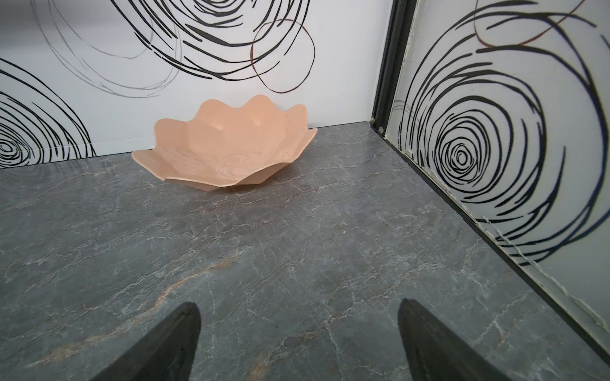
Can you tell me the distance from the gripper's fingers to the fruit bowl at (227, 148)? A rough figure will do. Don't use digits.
three hundred forty millimetres
